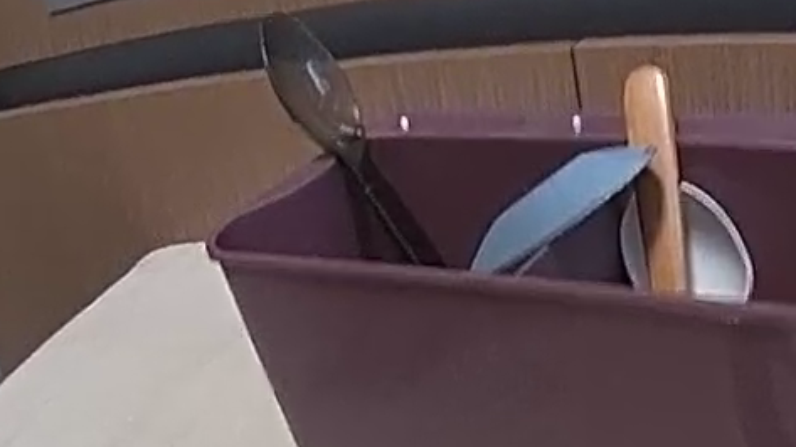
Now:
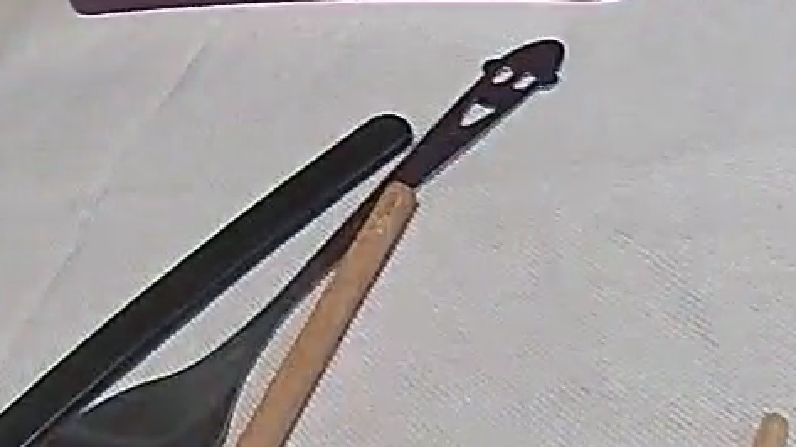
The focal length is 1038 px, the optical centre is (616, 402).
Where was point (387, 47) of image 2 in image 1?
out of view
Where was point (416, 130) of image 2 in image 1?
out of view
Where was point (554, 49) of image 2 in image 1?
out of view
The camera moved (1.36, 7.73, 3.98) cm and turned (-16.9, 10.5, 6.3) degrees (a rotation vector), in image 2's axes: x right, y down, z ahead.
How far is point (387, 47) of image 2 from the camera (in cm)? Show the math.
Same point in image 1: out of view, so can't triangulate
Depth by eye: about 22.1 cm
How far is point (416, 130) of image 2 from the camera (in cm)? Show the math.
Same point in image 1: out of view, so can't triangulate
Depth by eye: about 20.1 cm
